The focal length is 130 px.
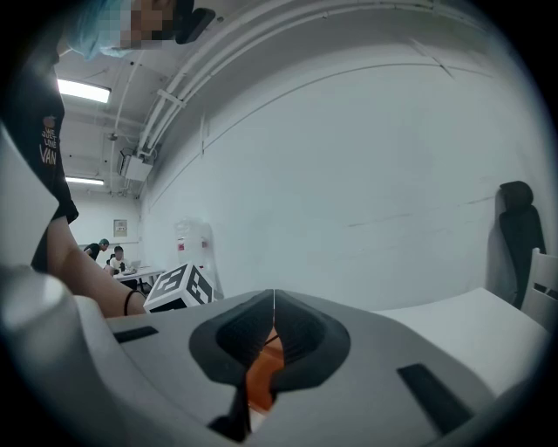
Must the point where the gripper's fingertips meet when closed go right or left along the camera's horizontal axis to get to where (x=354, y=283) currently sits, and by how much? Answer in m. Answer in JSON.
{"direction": "right", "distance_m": 0.397}

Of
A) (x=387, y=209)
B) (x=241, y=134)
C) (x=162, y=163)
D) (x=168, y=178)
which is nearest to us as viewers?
(x=387, y=209)

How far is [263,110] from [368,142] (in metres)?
0.832

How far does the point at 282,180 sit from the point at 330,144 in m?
0.353

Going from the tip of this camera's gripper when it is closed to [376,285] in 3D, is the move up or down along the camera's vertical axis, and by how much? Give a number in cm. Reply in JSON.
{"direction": "down", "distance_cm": 25.8}

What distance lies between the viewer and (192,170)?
4.340 feet

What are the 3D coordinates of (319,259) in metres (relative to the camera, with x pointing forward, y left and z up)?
(0.681, -0.221, -0.197)

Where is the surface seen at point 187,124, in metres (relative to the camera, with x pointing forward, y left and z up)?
(1.577, 1.474, 1.592)

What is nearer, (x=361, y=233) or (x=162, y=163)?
(x=361, y=233)

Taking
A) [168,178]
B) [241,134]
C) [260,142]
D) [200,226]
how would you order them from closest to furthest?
[260,142]
[241,134]
[200,226]
[168,178]

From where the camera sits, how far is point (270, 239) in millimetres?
820

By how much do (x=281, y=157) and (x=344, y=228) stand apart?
0.575 m

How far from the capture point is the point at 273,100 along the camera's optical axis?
836 millimetres

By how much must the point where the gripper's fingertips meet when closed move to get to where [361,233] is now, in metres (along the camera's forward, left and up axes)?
(0.481, -0.415, 0.002)

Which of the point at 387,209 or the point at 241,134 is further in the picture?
the point at 241,134

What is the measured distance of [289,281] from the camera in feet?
2.478

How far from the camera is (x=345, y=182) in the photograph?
0.625m

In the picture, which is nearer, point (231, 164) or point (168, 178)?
point (231, 164)

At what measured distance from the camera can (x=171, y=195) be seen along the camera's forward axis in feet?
5.290

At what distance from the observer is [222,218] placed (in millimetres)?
1032

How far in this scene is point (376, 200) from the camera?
0.555m

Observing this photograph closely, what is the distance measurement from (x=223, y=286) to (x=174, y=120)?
9.928ft

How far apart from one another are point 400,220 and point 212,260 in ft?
4.466

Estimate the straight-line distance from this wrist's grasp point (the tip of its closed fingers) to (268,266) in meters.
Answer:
0.754

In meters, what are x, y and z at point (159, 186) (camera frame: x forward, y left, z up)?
(1.961, 2.249, 0.698)

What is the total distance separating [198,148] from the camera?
1287 millimetres

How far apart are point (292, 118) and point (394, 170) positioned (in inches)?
28.01
